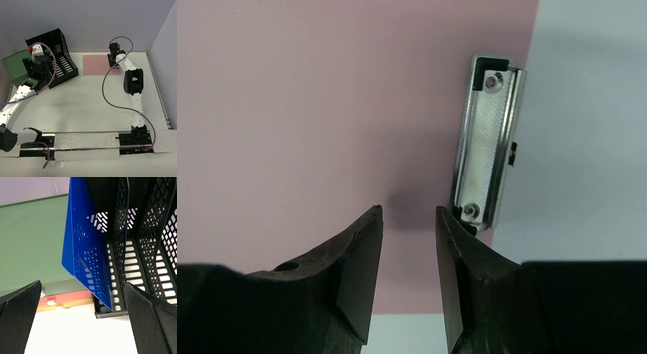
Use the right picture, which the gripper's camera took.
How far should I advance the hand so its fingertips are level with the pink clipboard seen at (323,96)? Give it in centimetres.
About 3.4 centimetres.
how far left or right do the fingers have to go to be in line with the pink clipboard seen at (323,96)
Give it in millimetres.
39 millimetres left.
